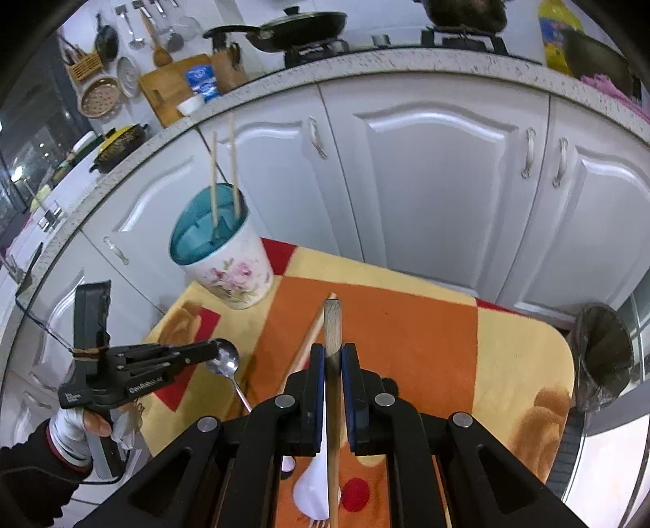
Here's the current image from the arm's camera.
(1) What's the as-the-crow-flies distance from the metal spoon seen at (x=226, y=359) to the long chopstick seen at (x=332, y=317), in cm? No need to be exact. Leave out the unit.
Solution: 19
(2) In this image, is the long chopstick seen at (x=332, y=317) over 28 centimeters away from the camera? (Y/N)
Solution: N
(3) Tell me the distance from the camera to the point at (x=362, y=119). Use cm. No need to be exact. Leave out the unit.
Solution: 42
